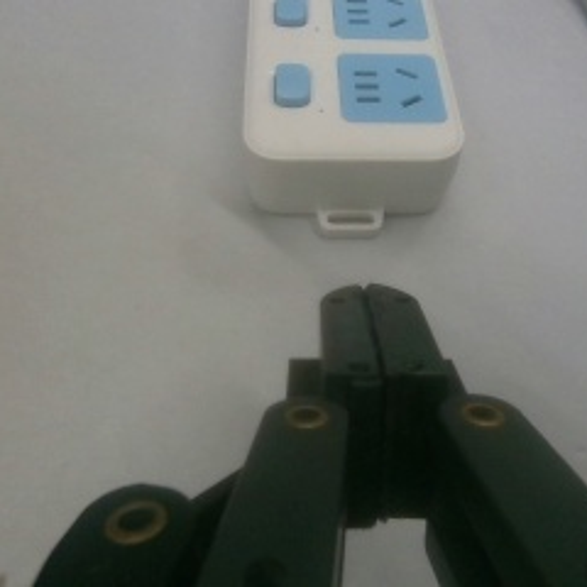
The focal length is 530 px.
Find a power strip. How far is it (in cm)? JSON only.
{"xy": [350, 123], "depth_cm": 17.0}
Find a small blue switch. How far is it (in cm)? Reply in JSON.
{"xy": [289, 72], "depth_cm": 17.8}
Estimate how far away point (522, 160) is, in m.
0.207
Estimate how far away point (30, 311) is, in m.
0.164
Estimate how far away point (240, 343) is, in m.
0.162
